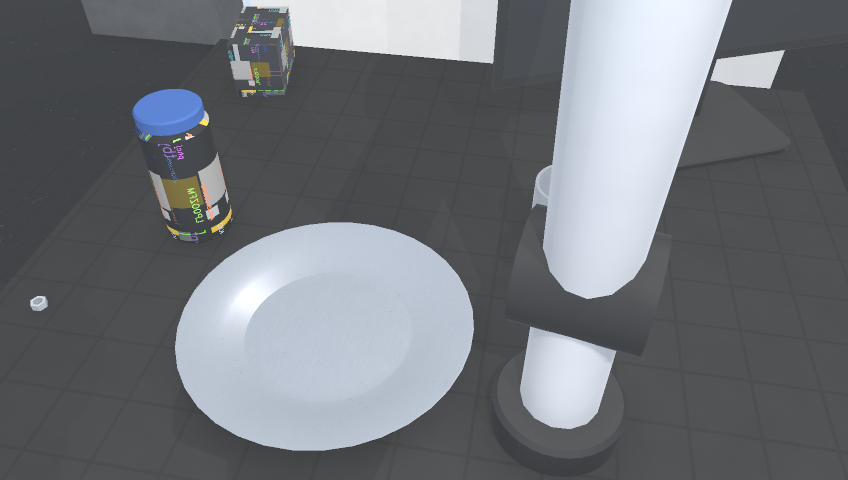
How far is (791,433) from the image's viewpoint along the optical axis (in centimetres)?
55.5

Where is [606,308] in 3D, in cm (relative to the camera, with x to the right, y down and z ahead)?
(10.9, 4.1, 41.2)

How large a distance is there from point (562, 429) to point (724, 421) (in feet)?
0.490

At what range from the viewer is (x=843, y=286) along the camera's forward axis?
0.677m

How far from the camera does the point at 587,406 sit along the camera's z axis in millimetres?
503

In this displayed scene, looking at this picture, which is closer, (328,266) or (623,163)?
(623,163)

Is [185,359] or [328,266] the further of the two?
[328,266]

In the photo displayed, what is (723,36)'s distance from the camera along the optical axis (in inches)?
31.48

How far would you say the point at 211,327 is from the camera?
61.8 centimetres

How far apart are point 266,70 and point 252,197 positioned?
22.1cm

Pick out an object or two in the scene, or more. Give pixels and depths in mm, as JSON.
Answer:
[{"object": "jar", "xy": [183, 164], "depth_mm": 647}]

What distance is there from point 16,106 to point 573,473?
209.9 centimetres

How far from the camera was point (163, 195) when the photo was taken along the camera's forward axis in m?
0.674

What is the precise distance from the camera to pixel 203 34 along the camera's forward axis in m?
2.309

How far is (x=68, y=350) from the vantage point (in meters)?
0.615

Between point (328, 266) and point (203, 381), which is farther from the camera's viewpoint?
point (328, 266)

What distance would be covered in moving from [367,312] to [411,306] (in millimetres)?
42

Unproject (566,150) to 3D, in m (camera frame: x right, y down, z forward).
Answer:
(0.069, -0.043, 0.334)
